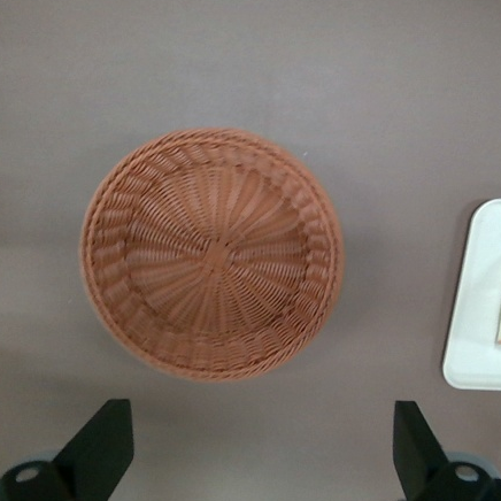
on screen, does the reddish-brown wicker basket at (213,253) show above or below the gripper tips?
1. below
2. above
2
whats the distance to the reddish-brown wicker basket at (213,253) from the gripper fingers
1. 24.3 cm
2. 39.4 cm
2
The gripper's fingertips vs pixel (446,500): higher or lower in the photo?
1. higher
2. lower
1
